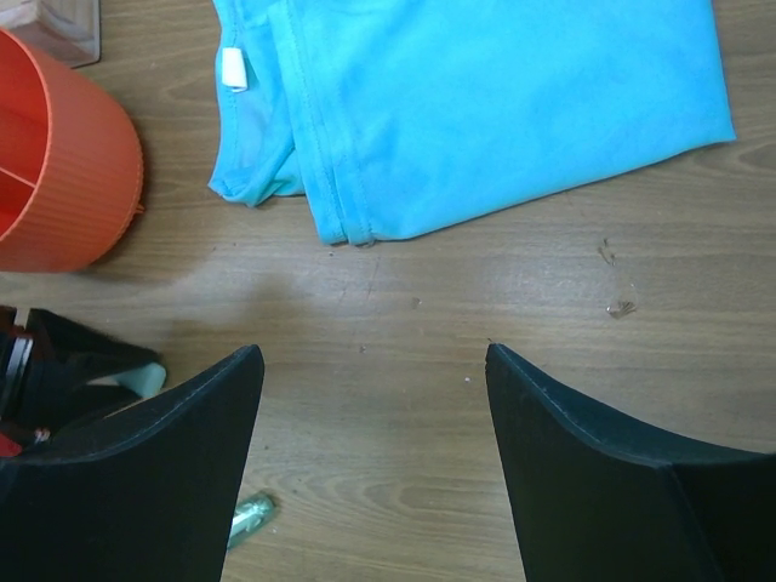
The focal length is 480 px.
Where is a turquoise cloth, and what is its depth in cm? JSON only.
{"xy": [484, 109], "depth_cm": 28.8}
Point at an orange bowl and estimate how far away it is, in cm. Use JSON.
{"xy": [68, 158], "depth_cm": 26.9}
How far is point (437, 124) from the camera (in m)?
0.297
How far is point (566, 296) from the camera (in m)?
0.291
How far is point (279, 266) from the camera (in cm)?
33.4
